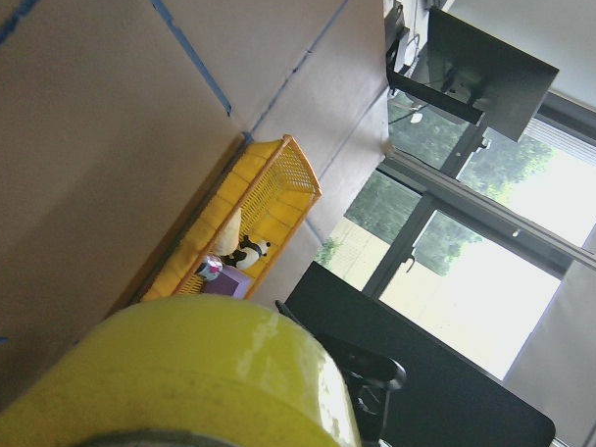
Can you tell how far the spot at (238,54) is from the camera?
About 61.1 cm.
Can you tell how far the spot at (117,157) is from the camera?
About 52.7 cm.
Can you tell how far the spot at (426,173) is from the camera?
About 147.0 cm.
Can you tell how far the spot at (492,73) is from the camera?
About 112.4 cm.
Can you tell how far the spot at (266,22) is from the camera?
About 62.1 cm.
